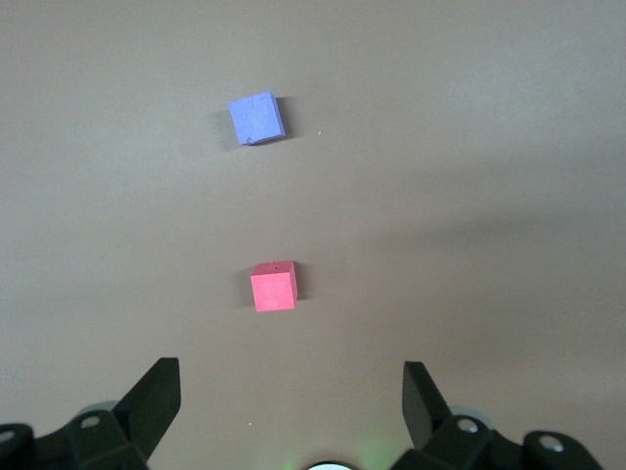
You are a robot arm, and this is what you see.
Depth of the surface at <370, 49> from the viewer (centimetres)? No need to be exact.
About 55 cm.
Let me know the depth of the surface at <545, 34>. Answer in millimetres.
About 534 mm.
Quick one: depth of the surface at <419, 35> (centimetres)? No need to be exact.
About 54 cm.
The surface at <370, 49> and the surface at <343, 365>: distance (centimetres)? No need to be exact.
About 51 cm.
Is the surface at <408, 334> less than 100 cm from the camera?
Yes.
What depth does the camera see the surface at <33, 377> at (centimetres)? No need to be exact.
About 69 cm.
